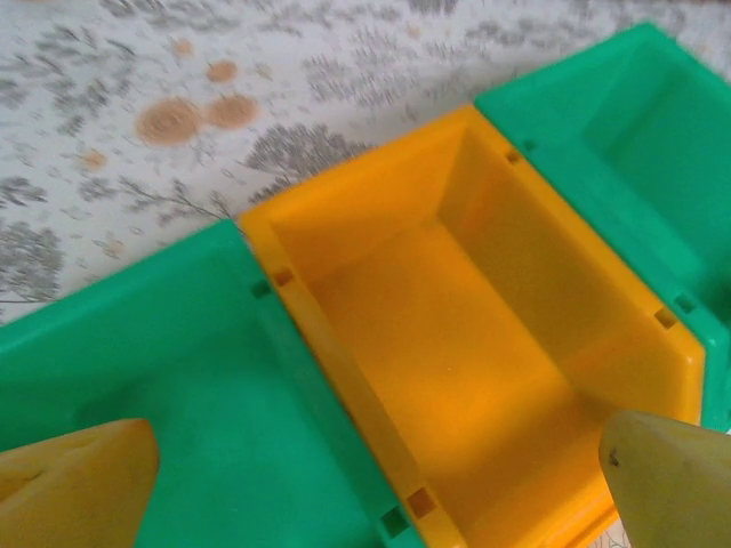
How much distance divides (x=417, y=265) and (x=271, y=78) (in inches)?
6.92

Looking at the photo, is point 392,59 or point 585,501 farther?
point 392,59

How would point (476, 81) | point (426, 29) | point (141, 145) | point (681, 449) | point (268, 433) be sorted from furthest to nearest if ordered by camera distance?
point (426, 29) → point (476, 81) → point (141, 145) → point (268, 433) → point (681, 449)

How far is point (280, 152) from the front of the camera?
11.26 inches

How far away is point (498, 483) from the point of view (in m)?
0.208

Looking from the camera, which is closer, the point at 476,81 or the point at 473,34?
the point at 476,81

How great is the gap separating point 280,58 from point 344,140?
89 mm

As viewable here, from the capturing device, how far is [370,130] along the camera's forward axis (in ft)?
0.975

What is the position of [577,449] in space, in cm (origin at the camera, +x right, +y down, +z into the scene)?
(10.2, 8.6, 21.6)

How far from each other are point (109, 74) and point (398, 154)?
9.51 inches

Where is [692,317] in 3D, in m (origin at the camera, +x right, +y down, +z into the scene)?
(0.121, 0.016, 0.164)

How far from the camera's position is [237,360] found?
227 mm

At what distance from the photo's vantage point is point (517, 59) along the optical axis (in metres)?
0.333

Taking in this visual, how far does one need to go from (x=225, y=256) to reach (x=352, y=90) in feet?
0.623

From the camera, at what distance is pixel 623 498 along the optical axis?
0.285 feet

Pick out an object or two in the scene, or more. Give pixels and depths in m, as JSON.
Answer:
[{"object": "orange bin", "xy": [457, 343], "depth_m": 0.234}]

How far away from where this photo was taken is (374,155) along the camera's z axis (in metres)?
0.190

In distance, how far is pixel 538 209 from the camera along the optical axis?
189 millimetres
